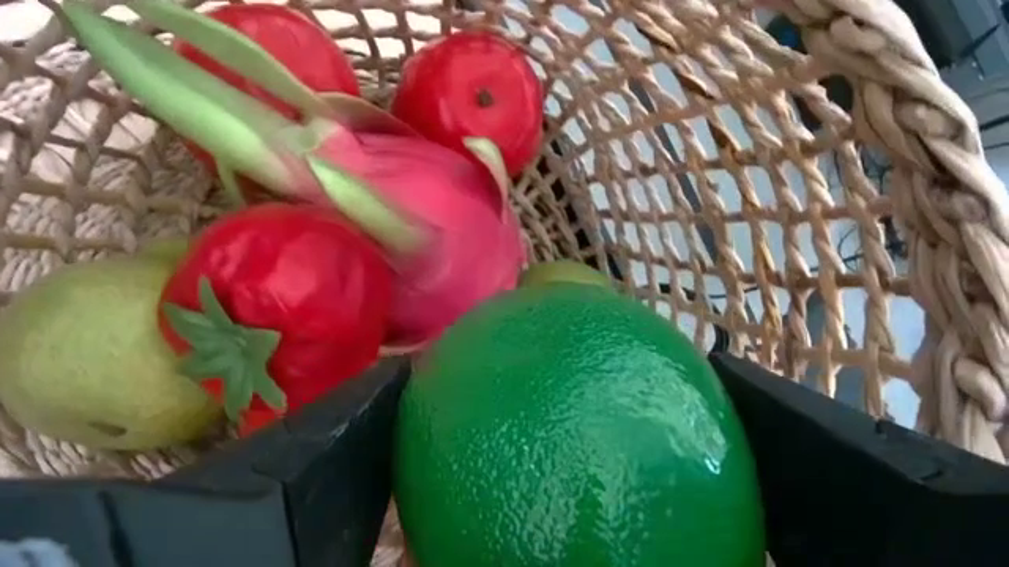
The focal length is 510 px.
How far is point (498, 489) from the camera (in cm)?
6.7
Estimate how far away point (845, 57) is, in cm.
11.3
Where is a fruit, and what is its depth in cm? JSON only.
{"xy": [96, 391], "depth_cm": 15.5}
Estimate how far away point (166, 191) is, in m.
0.245
